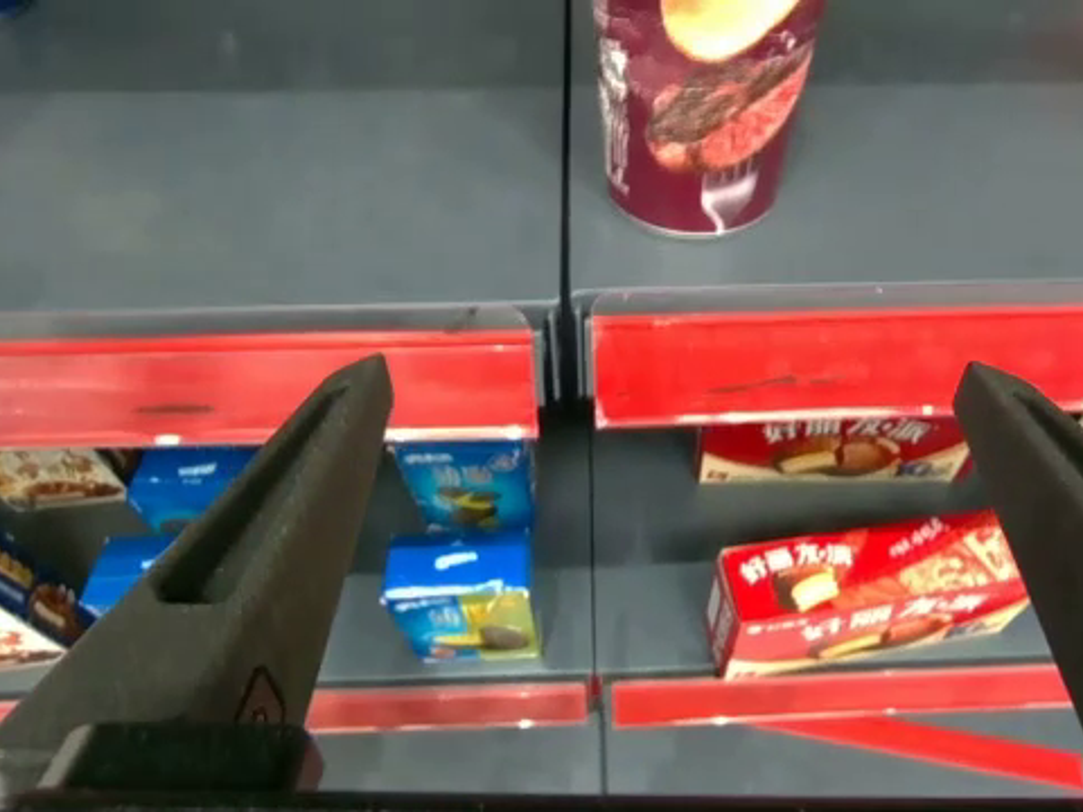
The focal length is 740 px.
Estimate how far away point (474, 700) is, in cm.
57.2
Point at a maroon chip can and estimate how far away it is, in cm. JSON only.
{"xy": [702, 57], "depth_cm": 22.6}
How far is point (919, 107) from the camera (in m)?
0.324
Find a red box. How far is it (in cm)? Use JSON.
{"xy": [838, 596], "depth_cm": 50.3}
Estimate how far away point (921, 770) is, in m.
0.837
